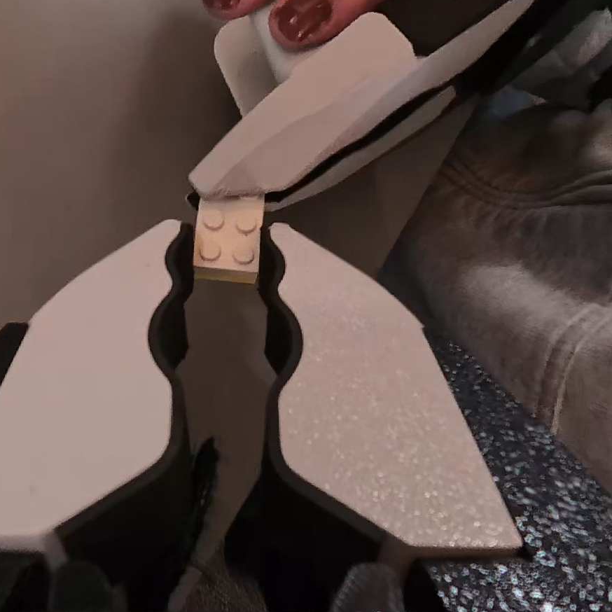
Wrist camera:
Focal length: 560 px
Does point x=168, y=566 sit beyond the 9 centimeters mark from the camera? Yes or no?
yes
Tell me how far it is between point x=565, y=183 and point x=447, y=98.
Estimated: 14.3 centimeters.
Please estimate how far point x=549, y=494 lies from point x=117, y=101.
Roughly 15.3 centimeters in a straight line.
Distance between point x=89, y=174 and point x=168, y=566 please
Roughly 11.2 centimeters.
